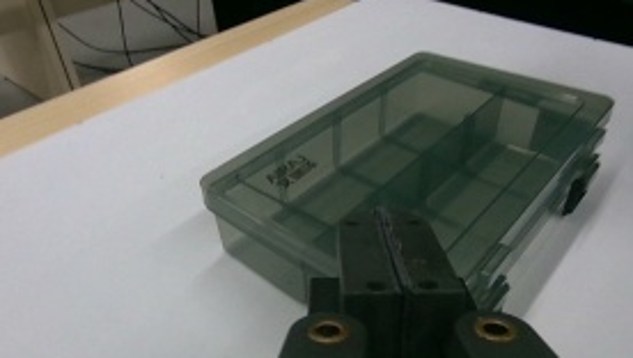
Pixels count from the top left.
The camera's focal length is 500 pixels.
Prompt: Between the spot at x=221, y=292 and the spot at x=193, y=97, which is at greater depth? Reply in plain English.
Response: The spot at x=193, y=97 is the farther one.

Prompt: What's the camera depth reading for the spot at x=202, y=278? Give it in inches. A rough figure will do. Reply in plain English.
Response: It's about 10 in away.

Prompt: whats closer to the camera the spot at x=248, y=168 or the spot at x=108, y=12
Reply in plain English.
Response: That's the spot at x=248, y=168.

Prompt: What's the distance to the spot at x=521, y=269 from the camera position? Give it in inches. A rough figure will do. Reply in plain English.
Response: The depth is 10 in.

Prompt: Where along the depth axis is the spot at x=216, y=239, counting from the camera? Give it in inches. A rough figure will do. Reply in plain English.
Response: Maybe 11 in.

